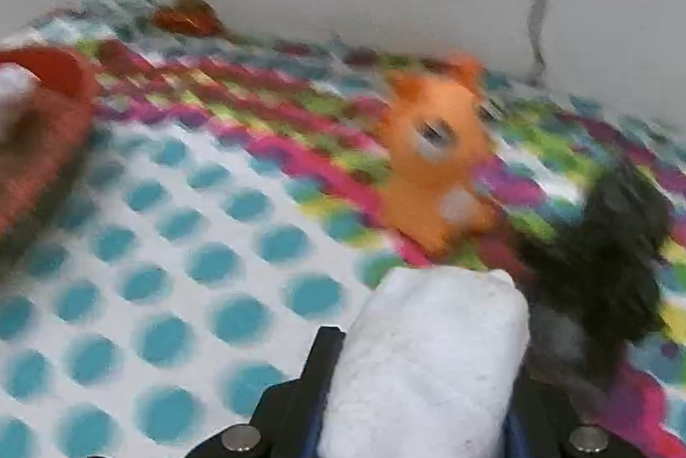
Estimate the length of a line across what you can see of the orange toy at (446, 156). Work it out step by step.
True size ~ 4.2 cm
Edges: (390, 156), (489, 156)
Size in pixels = 489 - 390 = 99 px
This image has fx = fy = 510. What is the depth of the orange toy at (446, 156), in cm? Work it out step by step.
Distance = focal length * true size / size in pixels = 510 * 4.2 / 99 = 21.6 cm
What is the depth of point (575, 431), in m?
0.078
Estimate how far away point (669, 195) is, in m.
0.283
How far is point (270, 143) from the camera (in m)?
0.293
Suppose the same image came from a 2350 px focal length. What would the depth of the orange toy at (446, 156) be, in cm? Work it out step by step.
Distance = focal length * true size / size in pixels = 2350 * 4.2 / 99 = 99.7 cm
